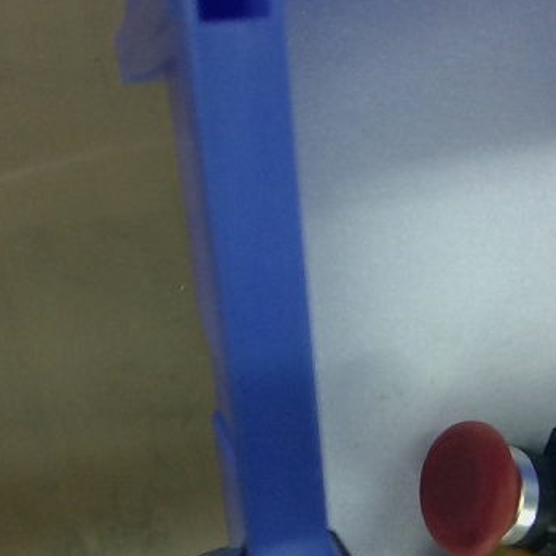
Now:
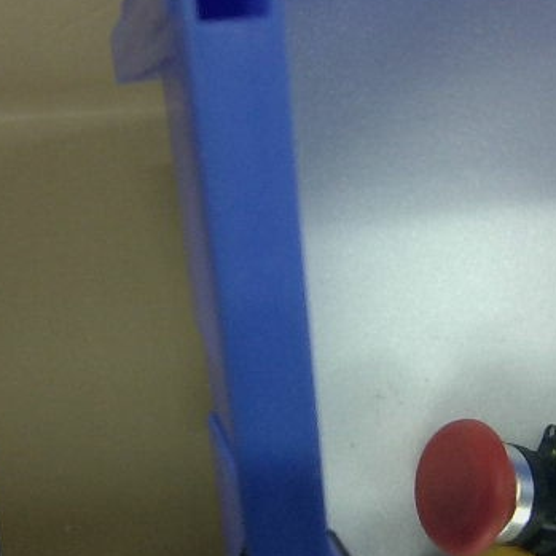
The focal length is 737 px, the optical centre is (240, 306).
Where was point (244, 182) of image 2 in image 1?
moved
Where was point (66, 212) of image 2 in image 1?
out of view
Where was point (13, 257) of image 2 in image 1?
out of view
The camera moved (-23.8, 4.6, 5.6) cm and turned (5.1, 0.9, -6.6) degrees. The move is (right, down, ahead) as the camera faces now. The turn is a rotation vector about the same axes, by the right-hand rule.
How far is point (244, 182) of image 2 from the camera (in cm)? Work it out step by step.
Match in image 1: it moved, so can't triangulate
Depth by eye ≈ 9.8 cm
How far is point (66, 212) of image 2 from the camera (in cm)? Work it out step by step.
Match in image 1: out of view, so can't triangulate
Depth by eye ≈ 28.1 cm
